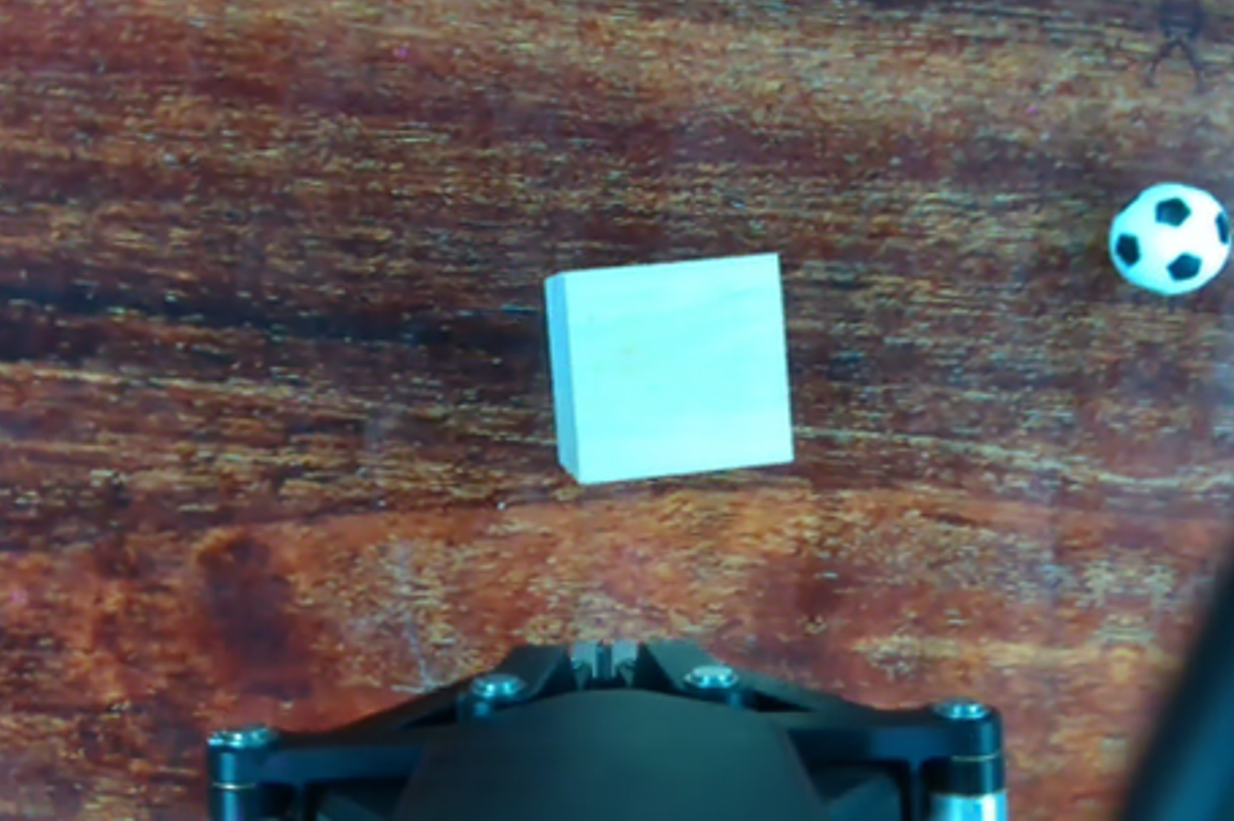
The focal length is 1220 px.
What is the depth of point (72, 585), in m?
0.375
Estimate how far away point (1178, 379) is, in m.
0.425
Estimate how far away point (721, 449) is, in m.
0.343
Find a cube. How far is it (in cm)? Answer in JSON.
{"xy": [670, 368], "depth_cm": 34.0}
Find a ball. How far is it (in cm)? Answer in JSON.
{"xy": [1170, 237], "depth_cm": 38.9}
